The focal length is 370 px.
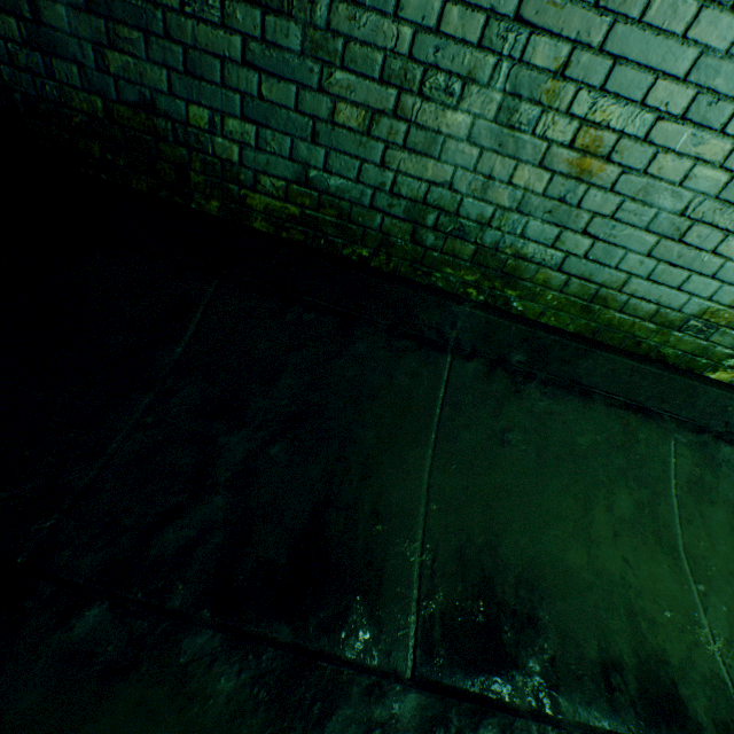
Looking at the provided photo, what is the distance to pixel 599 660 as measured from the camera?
1.33m

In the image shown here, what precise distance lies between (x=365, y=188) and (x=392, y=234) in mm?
241

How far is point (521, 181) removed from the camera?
154 centimetres

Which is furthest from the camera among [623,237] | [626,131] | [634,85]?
[623,237]

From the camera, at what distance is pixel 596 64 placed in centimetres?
128

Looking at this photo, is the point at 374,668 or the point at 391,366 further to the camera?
the point at 391,366

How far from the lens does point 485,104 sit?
1.40 meters

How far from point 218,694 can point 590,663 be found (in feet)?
4.17

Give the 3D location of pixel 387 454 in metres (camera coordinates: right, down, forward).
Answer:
(0.09, 0.40, 1.67)

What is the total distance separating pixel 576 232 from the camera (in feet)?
5.35

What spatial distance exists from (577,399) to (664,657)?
1.08 metres

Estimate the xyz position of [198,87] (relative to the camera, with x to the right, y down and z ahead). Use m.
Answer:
(-0.70, -1.16, 1.53)

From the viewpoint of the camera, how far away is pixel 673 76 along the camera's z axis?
1269 millimetres

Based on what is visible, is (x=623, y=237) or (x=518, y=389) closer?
(x=623, y=237)

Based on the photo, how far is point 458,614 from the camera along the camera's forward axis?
1324 millimetres

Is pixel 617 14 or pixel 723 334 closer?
pixel 617 14

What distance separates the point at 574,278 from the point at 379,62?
125 cm

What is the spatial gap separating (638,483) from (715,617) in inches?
22.3

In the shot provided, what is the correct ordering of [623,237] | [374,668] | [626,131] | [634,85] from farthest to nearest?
[623,237] > [626,131] > [634,85] > [374,668]

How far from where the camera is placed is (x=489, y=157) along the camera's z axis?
4.95 ft

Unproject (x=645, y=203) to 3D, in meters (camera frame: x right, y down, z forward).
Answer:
(1.15, -0.68, 1.52)

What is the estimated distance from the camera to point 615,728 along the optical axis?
3.95 ft

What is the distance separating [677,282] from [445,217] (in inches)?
43.8
